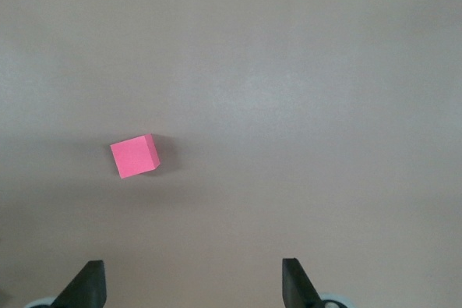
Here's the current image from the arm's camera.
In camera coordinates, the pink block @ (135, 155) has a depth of 48.6 centimetres.
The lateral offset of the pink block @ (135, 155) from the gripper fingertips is 11.3 centimetres to the left.
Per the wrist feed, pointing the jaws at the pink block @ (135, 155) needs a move up.
